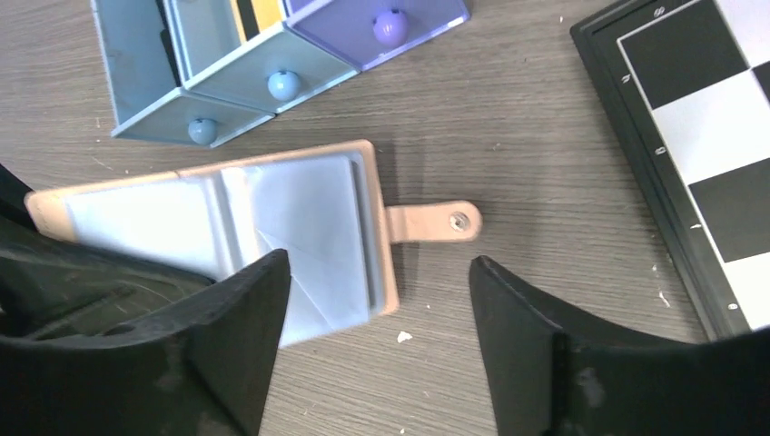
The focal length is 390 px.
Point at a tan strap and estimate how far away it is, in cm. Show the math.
Location: (442, 222)
Opposite edges: (433, 203), (434, 240)
Apparent size = √((434 - 433)² + (240 - 203)²) = 37 px
Real size ≈ 2.2 cm
Distance = focal length · real size / apparent size = 390 · 2.2 / 37 = 23.2 cm
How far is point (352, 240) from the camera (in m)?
0.209
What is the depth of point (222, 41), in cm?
24.8
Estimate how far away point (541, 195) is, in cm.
21.2
